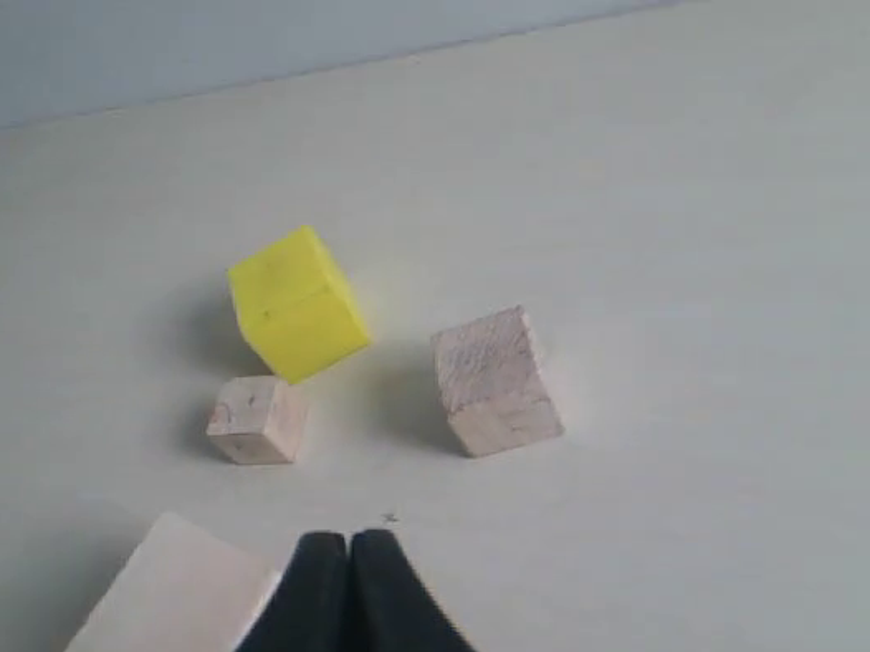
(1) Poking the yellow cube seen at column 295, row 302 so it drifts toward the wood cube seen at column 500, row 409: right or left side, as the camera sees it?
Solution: left
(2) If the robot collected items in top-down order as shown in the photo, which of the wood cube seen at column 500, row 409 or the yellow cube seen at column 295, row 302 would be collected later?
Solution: the wood cube
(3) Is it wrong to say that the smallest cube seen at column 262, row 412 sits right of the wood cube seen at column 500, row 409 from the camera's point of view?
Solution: yes
